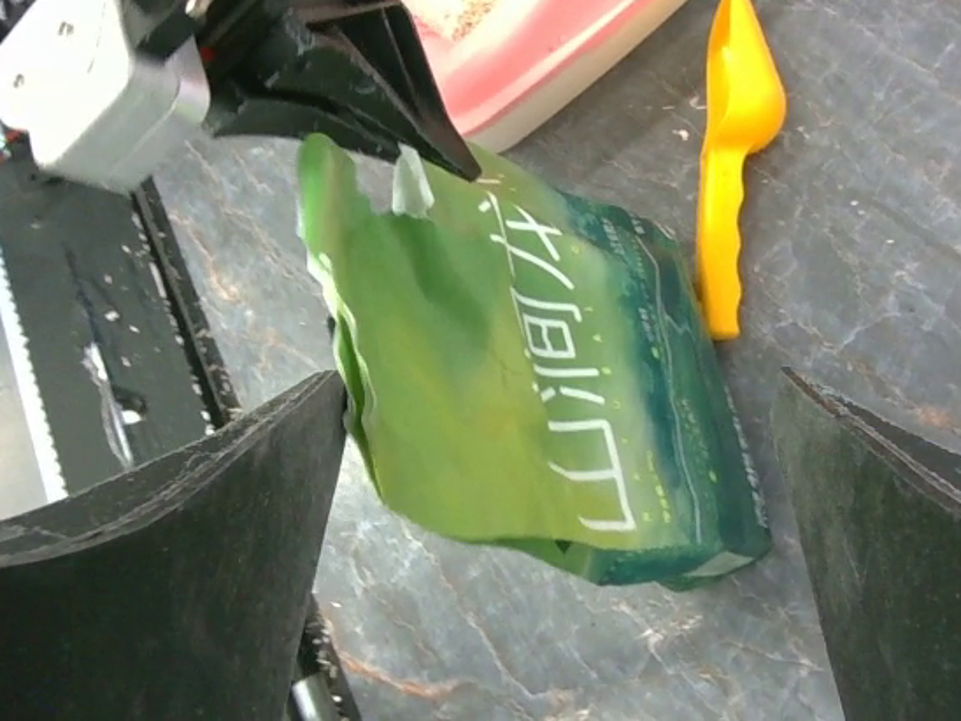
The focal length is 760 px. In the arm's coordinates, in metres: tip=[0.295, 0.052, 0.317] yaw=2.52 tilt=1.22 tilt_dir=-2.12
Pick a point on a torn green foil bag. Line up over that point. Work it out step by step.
Torn green foil bag: at (542, 421)
Spot straight below the gripper: (631, 467)
Offset right in the image ≈ -0.028 m
Offset up in the image ≈ 0.013 m
Image right, in the arm's axes = (cos(yaw), sin(yaw)) = (cos(2.52), sin(2.52)) = (-0.813, 0.582)
Image up, in the arm's axes = (-sin(yaw), cos(yaw)) = (-0.582, -0.813)
Move = offset right × image right + offset up × image up = -0.028 × (-0.813, 0.582) + 0.013 × (-0.582, -0.813) = (0.015, -0.027) m
Goal = tip + move = (0.295, 0.052) + (0.015, -0.027) = (0.310, 0.025) m
Distance to move = √(0.015² + (-0.027)²) = 0.031 m
Lined up already (within 0.02 m)? 0.031 ≥ 0.02, so no
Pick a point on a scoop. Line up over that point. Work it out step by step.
Scoop: at (744, 99)
Spot straight below the gripper: (631, 467)
Offset right in the image ≈ 0.061 m
Offset up in the image ≈ 0.222 m
Image right, in the arm's axes = (cos(yaw), sin(yaw)) = (cos(2.52), sin(2.52)) = (-0.813, 0.582)
Image up, in the arm's axes = (-sin(yaw), cos(yaw)) = (-0.582, -0.813)
Move = offset right × image right + offset up × image up = 0.061 × (-0.813, 0.582) + 0.222 × (-0.582, -0.813) = (-0.179, -0.145) m
Goal = tip + move = (0.295, 0.052) + (-0.179, -0.145) = (0.116, -0.093) m
Distance to move = √((-0.179)² + (-0.145)²) = 0.230 m
Lined up already (within 0.02 m)? 0.230 ≥ 0.02, so no
